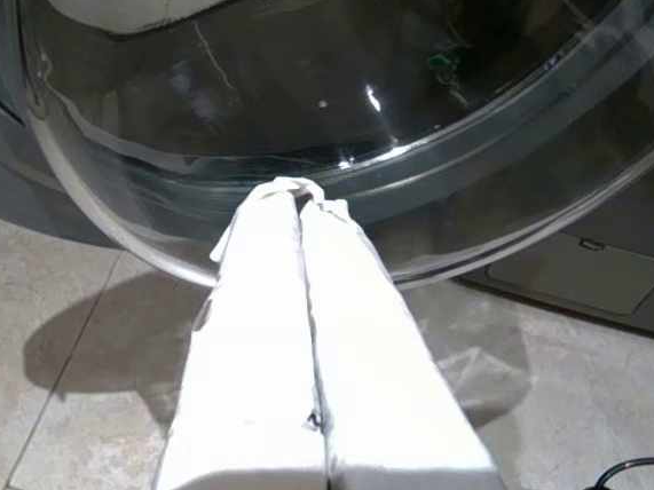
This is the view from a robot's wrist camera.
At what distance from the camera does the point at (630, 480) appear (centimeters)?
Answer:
It's 84.2 centimeters away.
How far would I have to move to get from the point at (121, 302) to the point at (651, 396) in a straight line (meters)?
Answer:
~0.625 meters
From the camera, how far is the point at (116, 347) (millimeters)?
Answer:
Close to 869 millimeters.
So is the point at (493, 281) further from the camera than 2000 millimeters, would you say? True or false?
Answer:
False
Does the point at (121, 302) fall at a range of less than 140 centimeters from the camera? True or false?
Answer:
True
